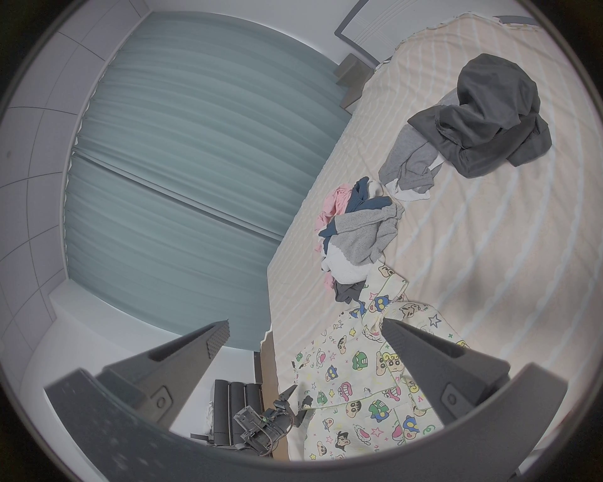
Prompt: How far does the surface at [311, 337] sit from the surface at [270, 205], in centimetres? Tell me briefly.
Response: They're about 107.5cm apart.

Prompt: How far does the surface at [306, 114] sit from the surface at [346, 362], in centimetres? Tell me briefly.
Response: They're about 157.7cm apart.

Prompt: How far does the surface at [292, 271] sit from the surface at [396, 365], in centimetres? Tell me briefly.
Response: They're about 70.5cm apart.

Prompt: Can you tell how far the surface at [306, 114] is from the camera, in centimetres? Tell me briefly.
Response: Roughly 113.9cm from the viewpoint.

